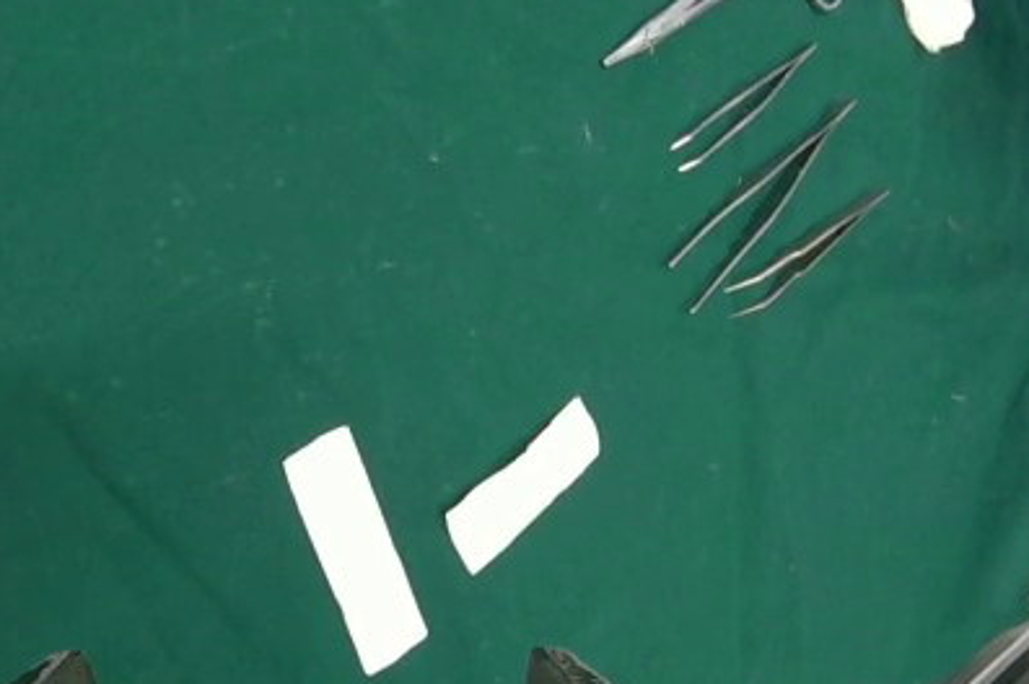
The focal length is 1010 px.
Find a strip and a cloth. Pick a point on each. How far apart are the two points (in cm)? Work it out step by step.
Strip: pixel (330, 483), depth: about 28.3 cm
Cloth: pixel (265, 159), depth: about 26.4 cm
Gap across the image: about 8.6 cm
Depth gap = 28.3 - 26.4 = 1.9 cm
Total distance = sqrt(gap across the image^2 + depth gap^2) = sqrt(8.6^2 + 1.9^2) = 8.8 cm
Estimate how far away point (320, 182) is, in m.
0.274
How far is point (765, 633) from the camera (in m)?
0.414
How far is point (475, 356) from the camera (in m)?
0.311
